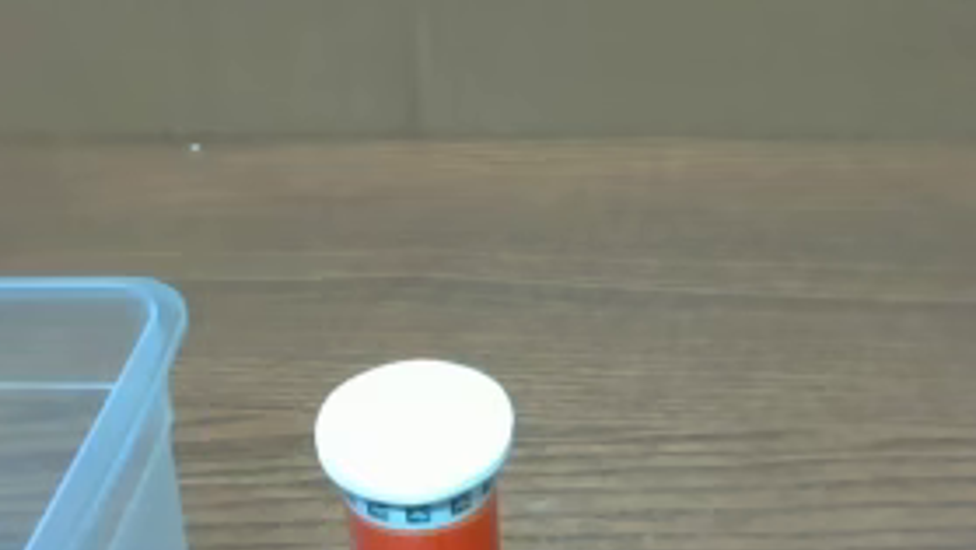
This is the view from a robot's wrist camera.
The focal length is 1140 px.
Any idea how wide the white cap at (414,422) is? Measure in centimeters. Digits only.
3.3
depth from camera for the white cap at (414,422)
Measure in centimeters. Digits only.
19.8
